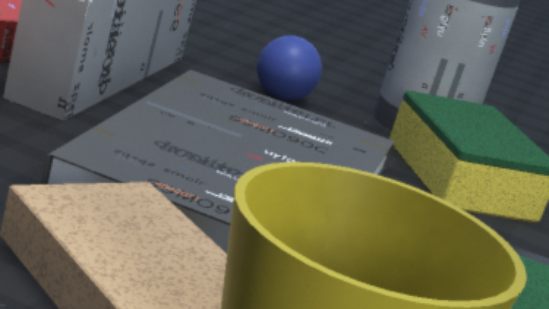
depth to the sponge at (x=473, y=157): 60.4 centimetres
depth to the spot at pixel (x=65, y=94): 57.4 centimetres
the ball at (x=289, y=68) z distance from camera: 69.0 centimetres
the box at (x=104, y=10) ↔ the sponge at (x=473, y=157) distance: 20.5 centimetres
